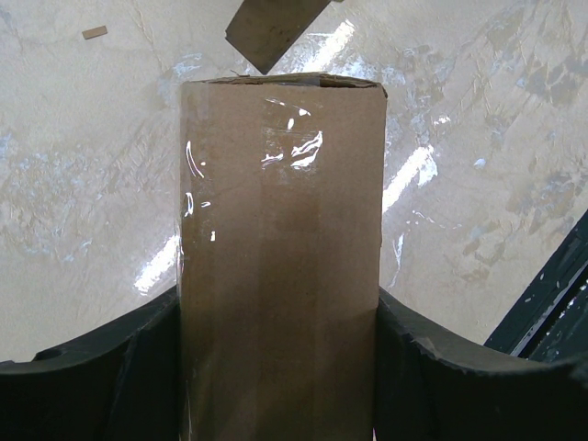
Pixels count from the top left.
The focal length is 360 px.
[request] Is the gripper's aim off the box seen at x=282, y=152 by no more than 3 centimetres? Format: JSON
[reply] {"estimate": false}
